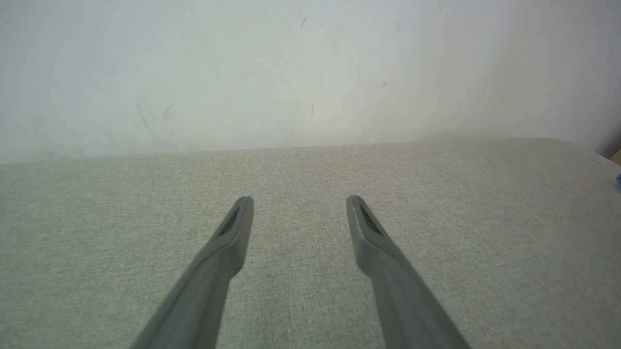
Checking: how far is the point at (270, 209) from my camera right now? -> 20.9 centimeters.
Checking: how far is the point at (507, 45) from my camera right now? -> 43.0 centimeters.
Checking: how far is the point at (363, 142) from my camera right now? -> 50.1 centimeters.
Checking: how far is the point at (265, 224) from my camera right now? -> 19.4 centimeters.
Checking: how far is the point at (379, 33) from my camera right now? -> 36.5 centimeters.
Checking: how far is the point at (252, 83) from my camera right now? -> 37.3 centimeters.
